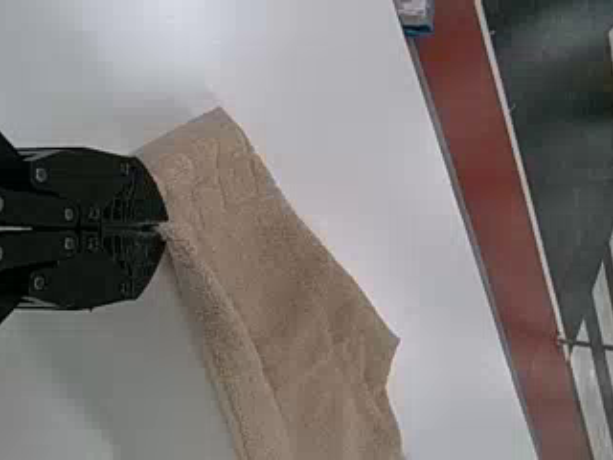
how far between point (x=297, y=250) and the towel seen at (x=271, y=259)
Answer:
1.1 inches.
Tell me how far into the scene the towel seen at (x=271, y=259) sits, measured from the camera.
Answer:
13.5 inches.
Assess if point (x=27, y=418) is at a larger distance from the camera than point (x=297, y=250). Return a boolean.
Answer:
False
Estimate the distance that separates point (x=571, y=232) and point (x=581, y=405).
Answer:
57.7 inches.
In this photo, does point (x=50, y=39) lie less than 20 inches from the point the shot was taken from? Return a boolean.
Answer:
True
